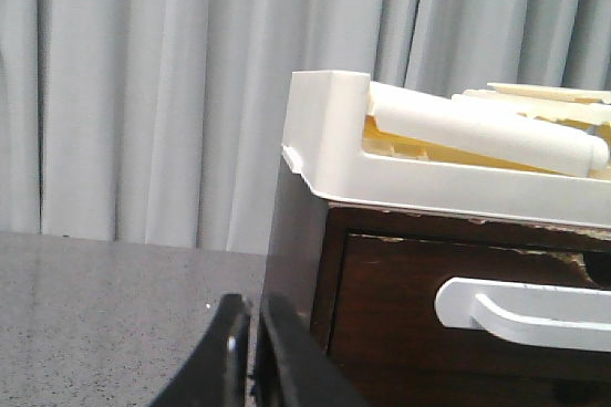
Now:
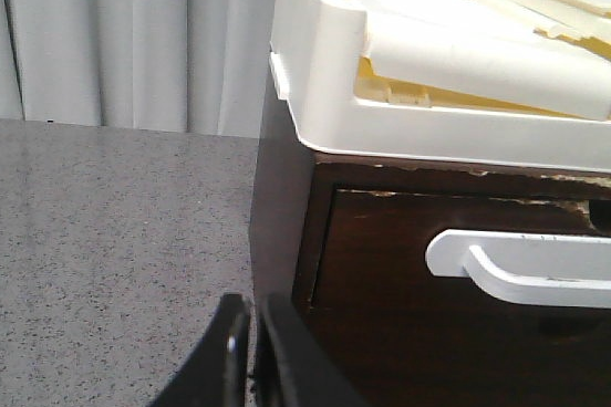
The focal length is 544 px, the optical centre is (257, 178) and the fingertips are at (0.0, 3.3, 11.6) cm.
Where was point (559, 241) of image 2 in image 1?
[559, 291]
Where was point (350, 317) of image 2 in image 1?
[365, 375]
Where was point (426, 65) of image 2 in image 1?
[423, 122]
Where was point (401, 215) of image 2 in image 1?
[409, 262]
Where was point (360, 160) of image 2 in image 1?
[369, 207]
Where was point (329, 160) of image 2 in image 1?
[341, 205]
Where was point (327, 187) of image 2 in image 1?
[339, 230]
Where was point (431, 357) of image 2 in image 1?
out of view
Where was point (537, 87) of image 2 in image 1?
[521, 145]
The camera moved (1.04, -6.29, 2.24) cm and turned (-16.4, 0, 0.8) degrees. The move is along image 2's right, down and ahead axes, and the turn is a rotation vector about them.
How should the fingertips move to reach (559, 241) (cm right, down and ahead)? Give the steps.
Match in image 1: (559, 291)
Lens distortion: small
Corrected for the turn = (559, 291) rotated by (16.4, 0, -0.8) degrees = (554, 129)
Shift in y = 129 - 241 = -112 px
Pixels from centre = 129 - 178 = -49 px
Depth = (focal length * move down - pixels from centre * move ahead) / shift = (544 * (-6.29) - (-49) * 2.24) / (-112) = (-3421.76 - (-109.76)) / (-112) = -3312 / (-112) = 29.6 cm
Right of the camera ~ 16.2 cm
Down from the camera ~ 3.4 cm
From the fingertips = (right, down, depth) - fingertips = (16.2, 3.4, 29.6) - (0.0, 3.3, 11.6) = (16.2, 0.1, 18.0) cm
Is that point where the fingertips would close? no
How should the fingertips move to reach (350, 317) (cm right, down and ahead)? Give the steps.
Match in image 1: (365, 375)
Lens distortion: small
Corrected for the turn = (365, 375) rotated by (16.4, 0, -0.8) degrees = (360, 210)
Shift in y = 210 - 317 = -107 px
Pixels from centre = 210 - 178 = 32 px
Depth = (focal length * move down - pixels from centre * move ahead) / shift = (544 * (-6.29) - 32 * 2.24) / (-107) = (-3421.76 - 71.68) / (-107) = -3493.44 / (-107) = 32.6 cm
Right of the camera = (x - centre x) * depth / focal length = (350 - 257) * 32.6 / 544 = 5.6 cm
Down from the camera = (y - centre y) * depth / focal length = (317 - 178) * 32.6 / 544 = 8.3 cm
From the fingertips = (right, down, depth) - fingertips = (5.6, 8.3, 32.6) - (0.0, 3.3, 11.6) = (5.6, 5.0, 21.0) cm
Is that point where the fingertips would close? no
